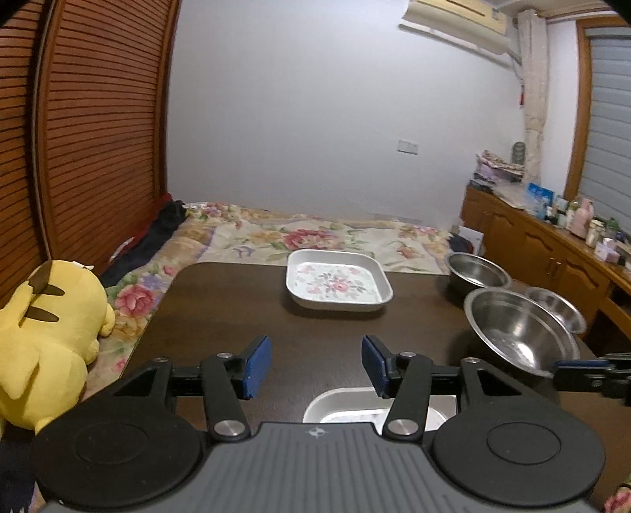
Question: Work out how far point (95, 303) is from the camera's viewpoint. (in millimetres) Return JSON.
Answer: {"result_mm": 505}

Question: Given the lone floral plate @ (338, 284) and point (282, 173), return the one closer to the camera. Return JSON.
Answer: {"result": "lone floral plate @ (338, 284)"}

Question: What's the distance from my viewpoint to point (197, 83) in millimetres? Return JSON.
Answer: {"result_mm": 1690}

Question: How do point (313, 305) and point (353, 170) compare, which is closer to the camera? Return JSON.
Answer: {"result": "point (313, 305)"}

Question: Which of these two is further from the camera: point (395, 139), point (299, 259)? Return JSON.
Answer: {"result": "point (395, 139)"}

